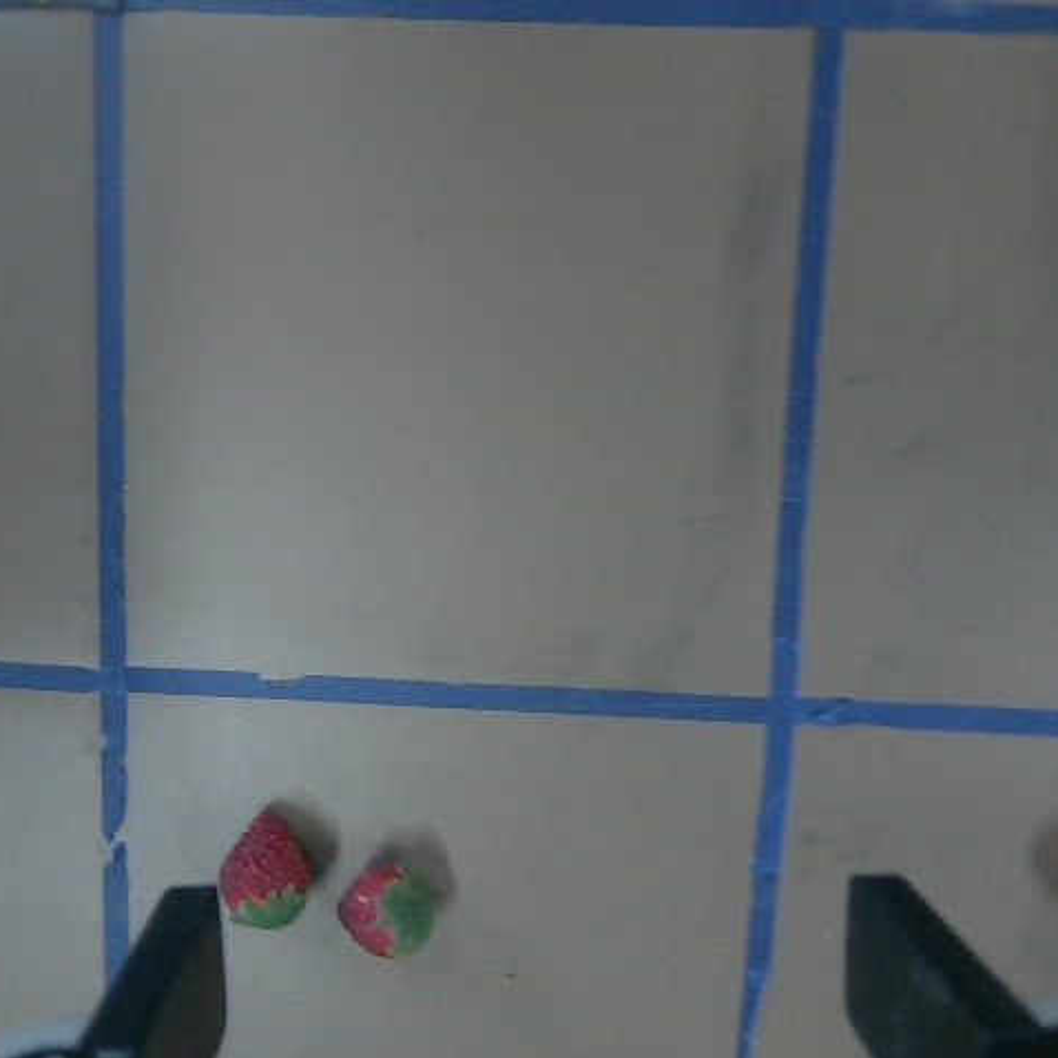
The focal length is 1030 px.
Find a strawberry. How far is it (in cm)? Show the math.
Pixel: (266, 868)
Edge pixels: (237, 921), (296, 838)
Size in pixels = sqrt((296 - 237)^2 + (921 - 838)^2) = 102 px
Real size ≈ 3.4 cm
Distance from the camera = focal length * real size / size in pixels = 1030 * 3.4 / 102 = 34.3 cm
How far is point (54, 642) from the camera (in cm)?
37.8
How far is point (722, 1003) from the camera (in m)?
0.39
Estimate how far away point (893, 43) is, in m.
0.34
